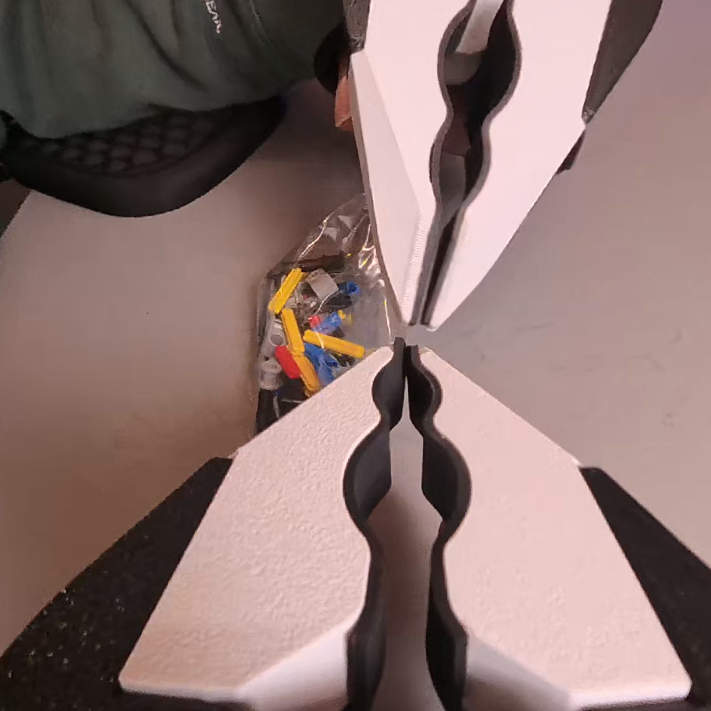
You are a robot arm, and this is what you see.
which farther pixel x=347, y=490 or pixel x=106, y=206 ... Pixel x=106, y=206.
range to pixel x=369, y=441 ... 3.9 inches.
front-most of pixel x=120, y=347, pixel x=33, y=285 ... Pixel x=120, y=347.
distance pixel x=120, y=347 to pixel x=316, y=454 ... 8.1 inches.
